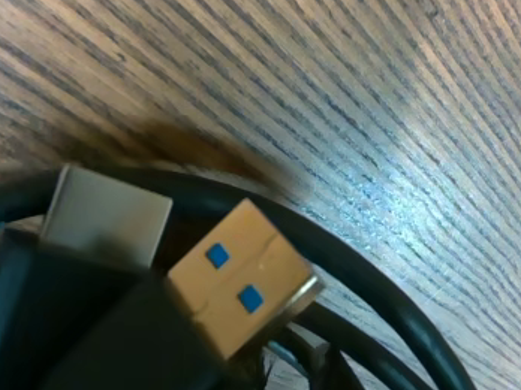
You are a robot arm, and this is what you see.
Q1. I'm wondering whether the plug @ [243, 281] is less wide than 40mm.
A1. Yes

